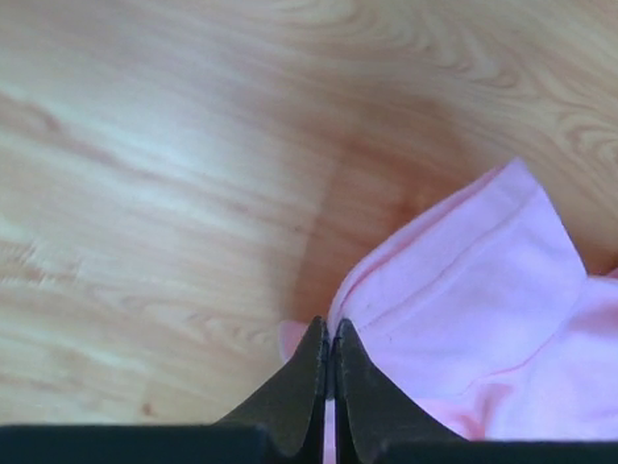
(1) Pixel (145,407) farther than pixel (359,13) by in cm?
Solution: 8.0 cm
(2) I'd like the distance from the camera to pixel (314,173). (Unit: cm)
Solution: 30.8 cm
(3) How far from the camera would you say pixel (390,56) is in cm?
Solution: 28.8 cm
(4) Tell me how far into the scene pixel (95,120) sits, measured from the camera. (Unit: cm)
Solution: 29.1 cm
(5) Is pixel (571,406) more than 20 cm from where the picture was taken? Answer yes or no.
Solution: yes
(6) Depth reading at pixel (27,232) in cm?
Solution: 31.0 cm
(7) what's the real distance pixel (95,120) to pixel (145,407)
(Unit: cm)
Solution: 19.7 cm
